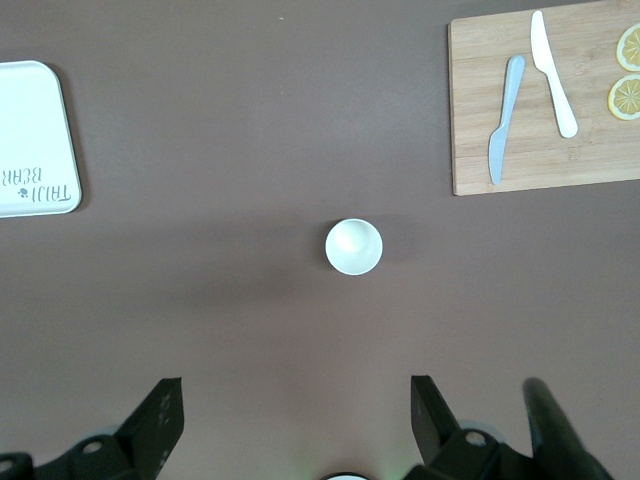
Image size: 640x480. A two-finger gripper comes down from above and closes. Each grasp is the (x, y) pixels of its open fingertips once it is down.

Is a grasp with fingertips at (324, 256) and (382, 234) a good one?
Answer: Yes

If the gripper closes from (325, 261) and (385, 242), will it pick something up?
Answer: Yes

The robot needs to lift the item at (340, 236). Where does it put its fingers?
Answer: [[322, 250], [382, 236]]

